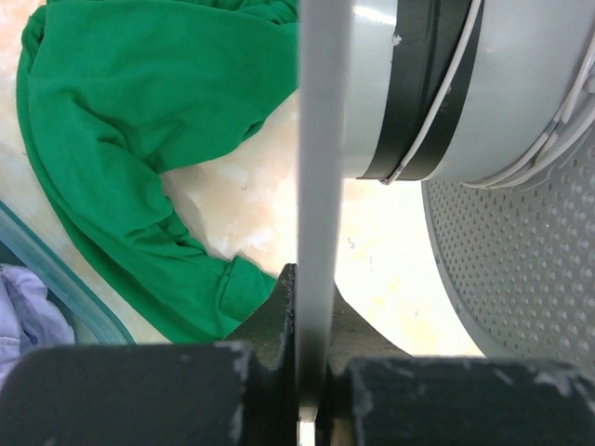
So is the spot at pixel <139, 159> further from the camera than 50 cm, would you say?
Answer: no
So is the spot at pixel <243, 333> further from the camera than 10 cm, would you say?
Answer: no
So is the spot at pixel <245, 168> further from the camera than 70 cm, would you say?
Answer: no
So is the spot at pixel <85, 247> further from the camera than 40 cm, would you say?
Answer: no
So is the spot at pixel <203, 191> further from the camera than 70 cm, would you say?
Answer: no
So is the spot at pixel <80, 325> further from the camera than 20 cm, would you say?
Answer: yes
